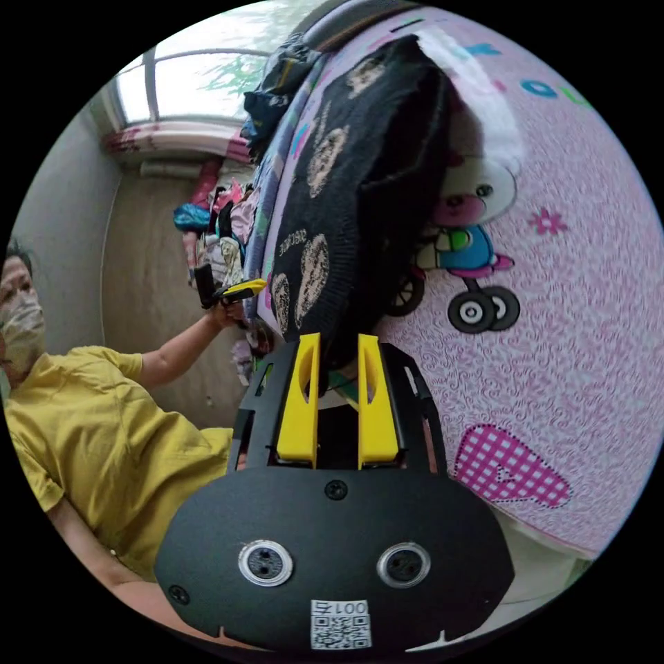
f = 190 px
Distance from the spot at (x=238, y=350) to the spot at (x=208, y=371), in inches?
23.8 inches.
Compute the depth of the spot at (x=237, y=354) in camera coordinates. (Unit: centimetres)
254.9 centimetres.
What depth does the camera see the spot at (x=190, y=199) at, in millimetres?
1759 millimetres.
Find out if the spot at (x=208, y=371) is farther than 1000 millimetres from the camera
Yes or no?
Yes.
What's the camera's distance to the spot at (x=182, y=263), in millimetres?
2001 millimetres.
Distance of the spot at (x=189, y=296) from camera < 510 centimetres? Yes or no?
Yes.
